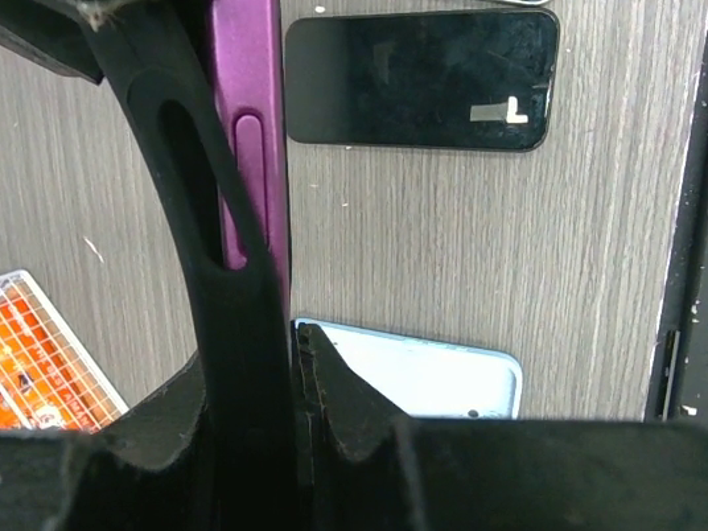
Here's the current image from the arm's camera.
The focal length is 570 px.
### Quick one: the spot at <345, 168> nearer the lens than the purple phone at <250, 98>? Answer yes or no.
No.

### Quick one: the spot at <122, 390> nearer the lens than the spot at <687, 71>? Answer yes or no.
No.

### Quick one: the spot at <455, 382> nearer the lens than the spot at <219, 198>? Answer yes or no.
No.

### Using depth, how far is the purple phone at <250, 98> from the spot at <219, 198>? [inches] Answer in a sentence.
Taking depth into account, the purple phone at <250, 98> and the spot at <219, 198> are 0.5 inches apart.

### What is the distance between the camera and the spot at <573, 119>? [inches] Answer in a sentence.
From where the picture was taken, the spot at <573, 119> is about 12.2 inches away.

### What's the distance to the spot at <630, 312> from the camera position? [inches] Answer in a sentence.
In this image, the depth of the spot at <630, 312> is roughly 12.9 inches.

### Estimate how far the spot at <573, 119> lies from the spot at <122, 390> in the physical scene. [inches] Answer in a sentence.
Measured in 3D, the distance from the spot at <122, 390> to the spot at <573, 119> is 14.8 inches.

